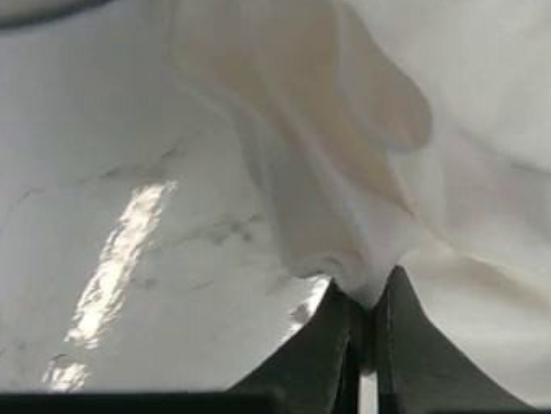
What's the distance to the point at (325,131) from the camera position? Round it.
Approx. 18 cm.
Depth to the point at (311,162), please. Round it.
Approx. 18 cm.
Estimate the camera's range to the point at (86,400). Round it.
Approx. 4 cm.
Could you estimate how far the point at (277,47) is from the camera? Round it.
Approx. 18 cm.
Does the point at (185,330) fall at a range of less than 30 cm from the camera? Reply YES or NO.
YES.
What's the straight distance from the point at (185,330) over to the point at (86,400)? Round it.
Approx. 17 cm.
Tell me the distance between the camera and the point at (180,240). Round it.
Approx. 19 cm.
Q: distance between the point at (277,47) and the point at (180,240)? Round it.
Approx. 6 cm.
